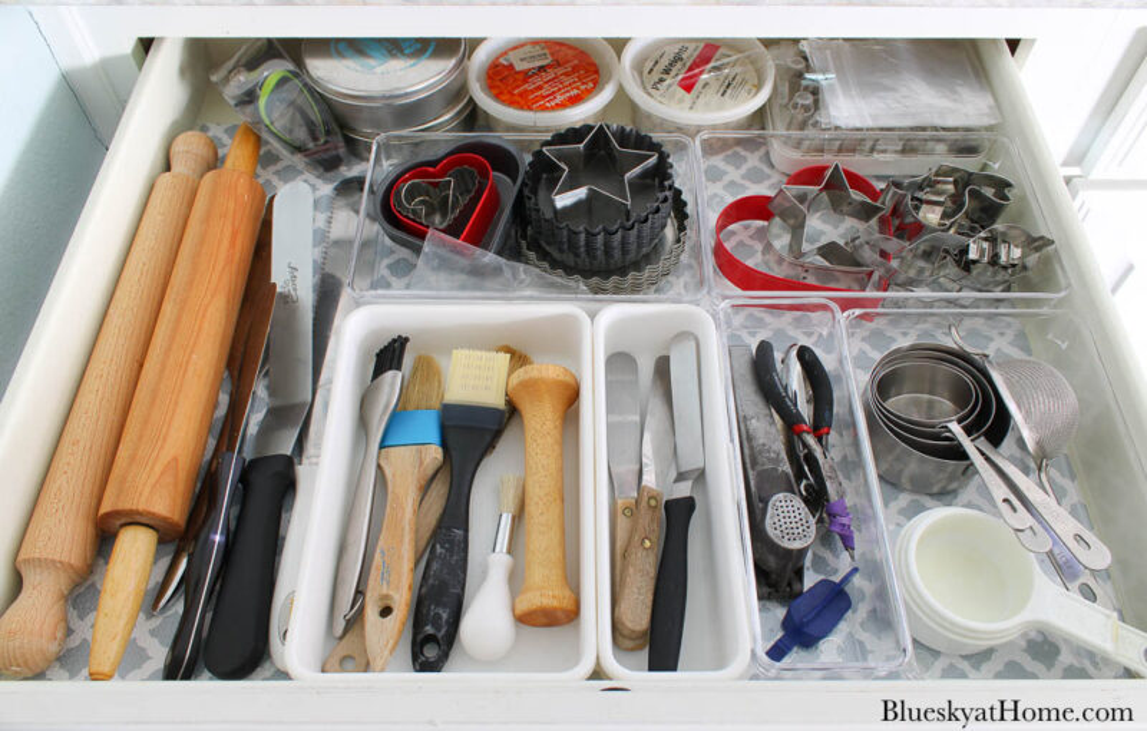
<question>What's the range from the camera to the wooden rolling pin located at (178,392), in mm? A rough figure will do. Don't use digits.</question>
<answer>Six hundred sixty-nine millimetres</answer>
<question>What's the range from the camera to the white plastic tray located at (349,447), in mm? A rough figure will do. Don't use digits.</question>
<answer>Six hundred eighty-two millimetres</answer>
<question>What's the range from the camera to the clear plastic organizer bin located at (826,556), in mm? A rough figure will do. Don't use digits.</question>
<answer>Six hundred fifty-five millimetres</answer>
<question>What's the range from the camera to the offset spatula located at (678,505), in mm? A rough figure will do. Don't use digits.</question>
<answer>Six hundred thirty-eight millimetres</answer>
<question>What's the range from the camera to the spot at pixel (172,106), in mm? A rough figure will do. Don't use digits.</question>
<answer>Eight hundred nineteen millimetres</answer>
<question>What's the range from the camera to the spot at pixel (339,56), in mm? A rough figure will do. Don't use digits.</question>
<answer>Eight hundred fourteen millimetres</answer>
